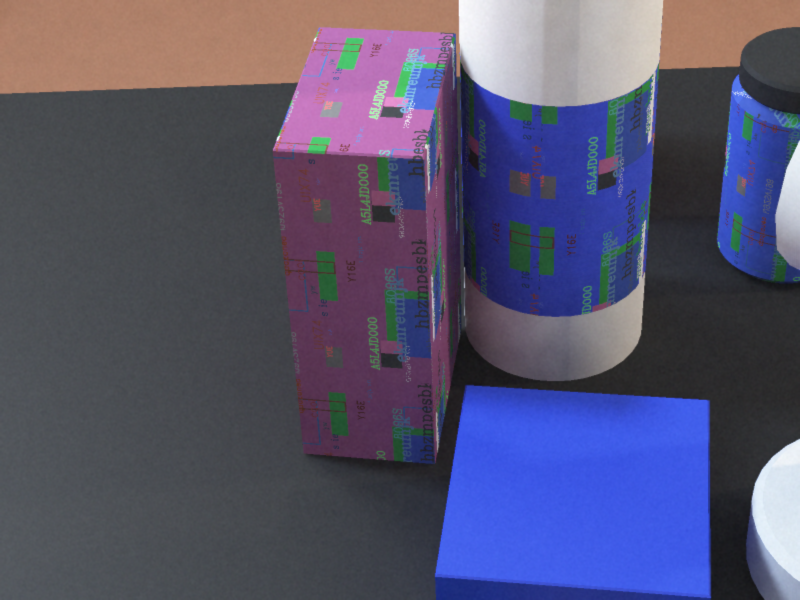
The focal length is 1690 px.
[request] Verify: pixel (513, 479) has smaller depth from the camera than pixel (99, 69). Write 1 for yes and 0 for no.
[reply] 1
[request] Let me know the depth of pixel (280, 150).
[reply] around 67.3cm
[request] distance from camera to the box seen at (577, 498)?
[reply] around 67.6cm
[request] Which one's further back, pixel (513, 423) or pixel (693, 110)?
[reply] pixel (693, 110)
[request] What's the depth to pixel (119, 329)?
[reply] around 85.5cm
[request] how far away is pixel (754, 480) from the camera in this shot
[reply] around 75.5cm
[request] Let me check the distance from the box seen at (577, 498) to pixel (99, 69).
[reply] around 192.2cm
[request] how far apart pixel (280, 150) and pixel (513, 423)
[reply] around 15.1cm
